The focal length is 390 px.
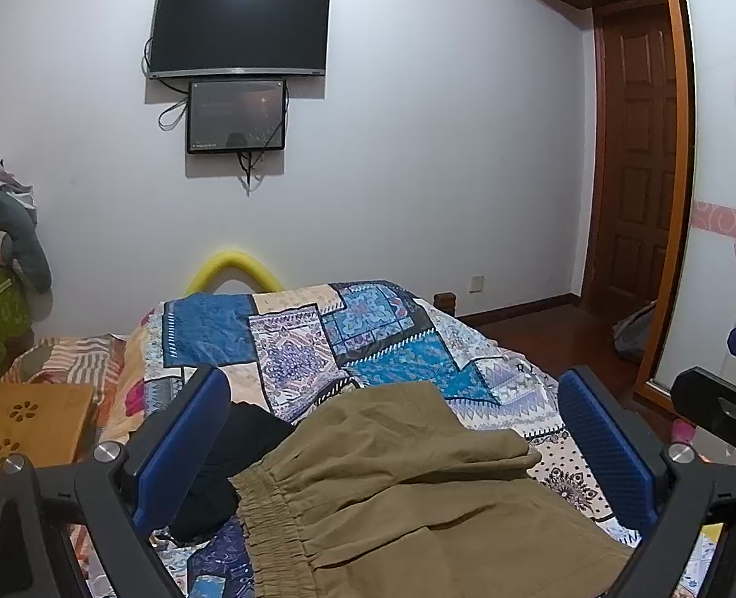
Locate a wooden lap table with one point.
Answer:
(9,446)

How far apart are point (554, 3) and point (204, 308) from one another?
2.510 m

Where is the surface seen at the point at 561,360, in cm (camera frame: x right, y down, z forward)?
(96.3, 32.6, 178.6)

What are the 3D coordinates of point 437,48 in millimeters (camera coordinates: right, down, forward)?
(323, -1192, 1576)

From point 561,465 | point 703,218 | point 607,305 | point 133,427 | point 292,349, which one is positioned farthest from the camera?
point 607,305

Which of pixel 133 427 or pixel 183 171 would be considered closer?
pixel 133 427

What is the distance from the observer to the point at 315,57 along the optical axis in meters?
1.353

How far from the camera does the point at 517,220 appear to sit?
6.849 feet

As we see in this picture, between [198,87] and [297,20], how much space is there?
0.482 m

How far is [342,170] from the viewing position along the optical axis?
5.366 feet

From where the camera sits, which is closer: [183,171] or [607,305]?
[183,171]

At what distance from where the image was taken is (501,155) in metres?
1.908

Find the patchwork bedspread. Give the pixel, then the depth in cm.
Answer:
[327,337], 88.9 cm

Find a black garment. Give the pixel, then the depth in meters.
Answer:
[213, 472], 0.519 meters

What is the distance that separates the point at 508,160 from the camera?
1937 millimetres

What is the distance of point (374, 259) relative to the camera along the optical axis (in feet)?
6.026

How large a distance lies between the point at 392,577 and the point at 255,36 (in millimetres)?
1641

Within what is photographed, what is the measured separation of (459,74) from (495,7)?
1.651 ft

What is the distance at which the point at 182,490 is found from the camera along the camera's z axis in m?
0.082

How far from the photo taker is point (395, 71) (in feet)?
5.098
